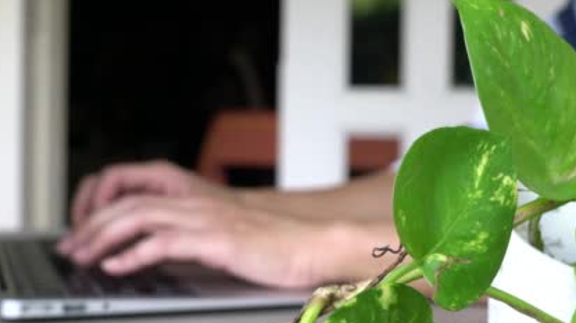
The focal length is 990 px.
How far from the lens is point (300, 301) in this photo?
2.25 feet

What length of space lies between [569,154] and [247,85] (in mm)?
6499

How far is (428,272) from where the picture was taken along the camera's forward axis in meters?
0.24

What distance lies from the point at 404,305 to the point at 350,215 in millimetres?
898

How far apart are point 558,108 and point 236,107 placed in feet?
22.3

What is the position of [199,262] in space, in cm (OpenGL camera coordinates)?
(-7, -8, -83)

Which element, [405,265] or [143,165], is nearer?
[405,265]

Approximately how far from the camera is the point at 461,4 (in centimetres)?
24

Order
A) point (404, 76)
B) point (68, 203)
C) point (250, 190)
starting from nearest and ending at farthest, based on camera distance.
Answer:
point (250, 190) → point (404, 76) → point (68, 203)

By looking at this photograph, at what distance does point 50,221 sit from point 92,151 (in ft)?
11.7

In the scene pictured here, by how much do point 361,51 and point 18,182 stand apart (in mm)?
968

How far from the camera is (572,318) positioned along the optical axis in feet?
1.01

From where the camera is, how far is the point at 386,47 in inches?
95.6

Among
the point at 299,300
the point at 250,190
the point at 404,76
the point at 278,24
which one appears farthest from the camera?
the point at 278,24

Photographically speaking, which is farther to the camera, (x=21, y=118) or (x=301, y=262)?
(x=21, y=118)

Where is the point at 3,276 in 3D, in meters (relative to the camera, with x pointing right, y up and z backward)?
(-0.22, -0.09, -0.76)

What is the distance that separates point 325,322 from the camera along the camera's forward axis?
227 millimetres

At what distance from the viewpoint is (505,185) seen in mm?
246

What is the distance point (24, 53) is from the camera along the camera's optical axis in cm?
258

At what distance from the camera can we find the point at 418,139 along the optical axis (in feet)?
0.78

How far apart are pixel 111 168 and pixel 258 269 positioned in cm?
41

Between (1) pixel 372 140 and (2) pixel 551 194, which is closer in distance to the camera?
(2) pixel 551 194

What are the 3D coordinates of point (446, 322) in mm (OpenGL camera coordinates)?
(96, -98, -603)
